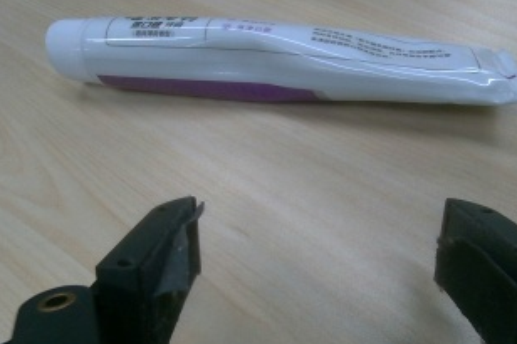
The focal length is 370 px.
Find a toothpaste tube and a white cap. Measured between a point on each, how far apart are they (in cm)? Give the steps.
Toothpaste tube: at (200, 56), depth ≈ 15.0 cm
White cap: at (64, 36), depth ≈ 15.8 cm
Difference in the image plane ≈ 6.3 cm
Depth difference = 15.8 - 15.0 = 0.8 cm
Total distance = √(difference in the image plane² + depth difference²) = √(6.3² + 0.8²) = 6.4 cm
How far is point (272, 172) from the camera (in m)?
0.15
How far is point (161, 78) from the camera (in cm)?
16.0
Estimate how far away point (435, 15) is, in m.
0.18
